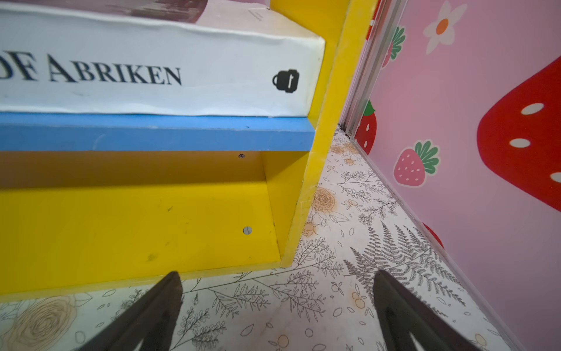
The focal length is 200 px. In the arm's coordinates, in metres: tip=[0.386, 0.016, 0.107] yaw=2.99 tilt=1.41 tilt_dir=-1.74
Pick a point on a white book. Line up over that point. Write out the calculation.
White book: pixel (152, 76)
Where the gripper would land: (260, 347)
Gap right in the image: about -0.064 m
Gap up in the image: about 0.048 m
Image right, in the arm's axes = (cos(yaw), sin(yaw)) = (cos(2.99), sin(2.99)) = (-0.989, 0.151)
Image up, in the arm's axes = (-sin(yaw), cos(yaw)) = (-0.151, -0.989)
Move = gap right * image right + gap up * image up = -0.064 * (-0.989, 0.151) + 0.048 * (-0.151, -0.989) = (0.056, -0.057) m
Target = tip + move = (0.386, 0.016) + (0.056, -0.057) = (0.442, -0.041) m
Length of the move = sqrt(0.056^2 + (-0.057)^2) = 0.080 m
Lined up to begin with (within 0.02 m)? 0.080 >= 0.02, so no
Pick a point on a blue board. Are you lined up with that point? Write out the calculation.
Blue board: pixel (152, 134)
Where the gripper would land: (260, 347)
Gap right in the image: about -0.066 m
Gap up in the image: about 0.041 m
Image right, in the arm's axes = (cos(yaw), sin(yaw)) = (cos(2.99), sin(2.99)) = (-0.989, 0.151)
Image up, in the arm's axes = (-sin(yaw), cos(yaw)) = (-0.151, -0.989)
Move = gap right * image right + gap up * image up = -0.066 * (-0.989, 0.151) + 0.041 * (-0.151, -0.989) = (0.059, -0.051) m
Target = tip + move = (0.386, 0.016) + (0.059, -0.051) = (0.445, -0.035) m
Length of the move = sqrt(0.059^2 + (-0.051)^2) = 0.078 m
Lined up (within 0.02 m)? 0.078 >= 0.02, so no
